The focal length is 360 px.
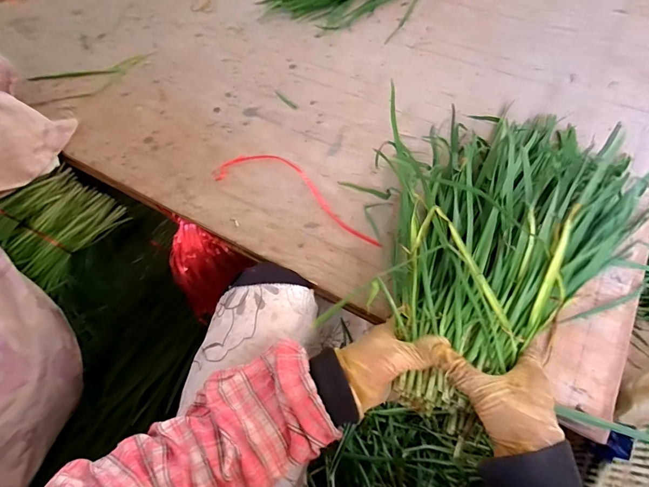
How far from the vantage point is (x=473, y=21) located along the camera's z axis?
64.6 centimetres

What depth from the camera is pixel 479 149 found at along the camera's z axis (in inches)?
20.09

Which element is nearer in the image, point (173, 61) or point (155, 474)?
point (155, 474)

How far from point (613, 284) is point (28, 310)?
0.783 m

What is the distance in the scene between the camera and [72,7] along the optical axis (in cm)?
75.9

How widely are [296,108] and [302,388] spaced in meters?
0.440

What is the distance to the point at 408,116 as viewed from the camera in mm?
566

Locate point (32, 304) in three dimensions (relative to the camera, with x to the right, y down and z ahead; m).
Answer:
(-0.431, 0.089, 0.537)

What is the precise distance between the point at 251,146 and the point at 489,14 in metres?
0.489

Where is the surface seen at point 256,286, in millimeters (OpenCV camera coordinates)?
(-74, 47, 394)

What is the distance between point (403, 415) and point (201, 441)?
489 millimetres

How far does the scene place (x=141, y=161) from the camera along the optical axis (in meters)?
0.560

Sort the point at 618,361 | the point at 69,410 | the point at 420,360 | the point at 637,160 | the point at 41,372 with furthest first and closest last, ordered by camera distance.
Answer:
1. the point at 69,410
2. the point at 41,372
3. the point at 637,160
4. the point at 618,361
5. the point at 420,360

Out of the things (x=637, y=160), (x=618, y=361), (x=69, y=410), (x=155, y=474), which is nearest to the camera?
(x=155, y=474)

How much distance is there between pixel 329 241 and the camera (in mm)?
479

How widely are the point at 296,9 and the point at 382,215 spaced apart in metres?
0.477

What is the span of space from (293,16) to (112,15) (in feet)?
1.244

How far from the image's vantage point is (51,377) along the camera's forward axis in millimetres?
584

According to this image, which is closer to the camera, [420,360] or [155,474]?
[155,474]

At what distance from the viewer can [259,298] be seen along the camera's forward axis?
38.9 centimetres

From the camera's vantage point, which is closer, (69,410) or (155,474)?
(155,474)

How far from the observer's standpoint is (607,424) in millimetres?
373

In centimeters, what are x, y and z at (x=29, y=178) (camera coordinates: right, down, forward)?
(-42.7, -9.4, 52.8)
